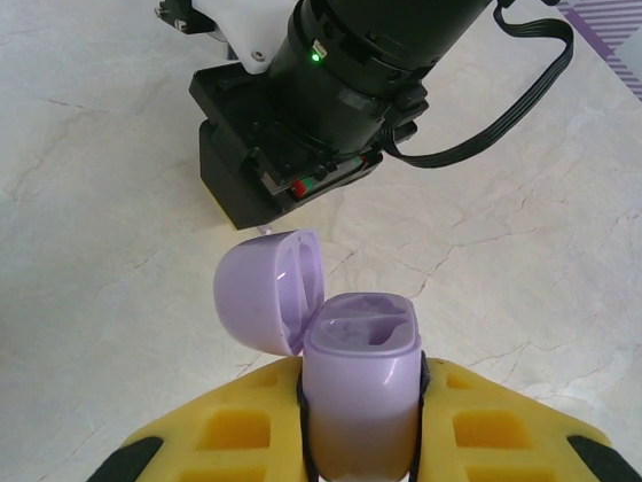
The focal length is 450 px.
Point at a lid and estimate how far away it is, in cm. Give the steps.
Position in the image: (268, 279)
Opposite edges: (268, 235), (268, 352)
Apparent size = 352 - 235 = 117 px
True size ~ 2.1 cm
Distance from the camera = focal length * true size / apparent size = 450 * 2.1 / 117 = 8.1 cm
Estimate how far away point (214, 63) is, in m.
0.328
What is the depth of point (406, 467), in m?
0.072
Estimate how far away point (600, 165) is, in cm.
46.1
